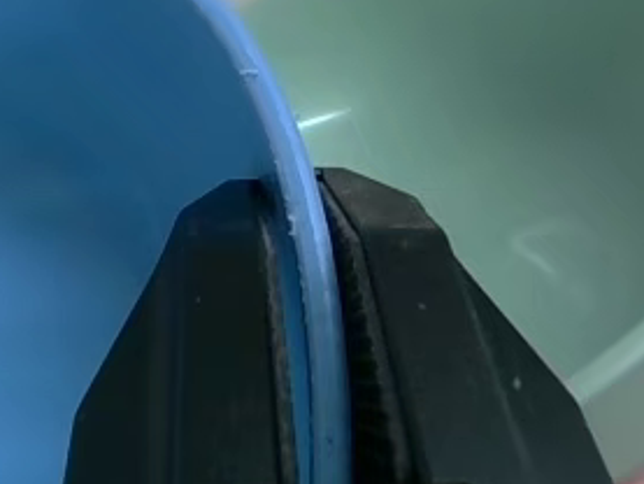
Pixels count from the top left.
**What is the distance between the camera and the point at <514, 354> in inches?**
2.7 in

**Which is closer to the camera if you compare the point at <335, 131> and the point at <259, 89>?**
the point at <259, 89>

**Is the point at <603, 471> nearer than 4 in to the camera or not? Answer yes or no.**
yes

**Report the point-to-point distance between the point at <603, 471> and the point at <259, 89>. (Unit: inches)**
1.6 in

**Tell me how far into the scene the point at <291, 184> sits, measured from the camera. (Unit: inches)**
3.1 in

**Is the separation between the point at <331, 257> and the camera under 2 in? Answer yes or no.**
no

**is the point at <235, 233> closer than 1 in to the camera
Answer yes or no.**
no

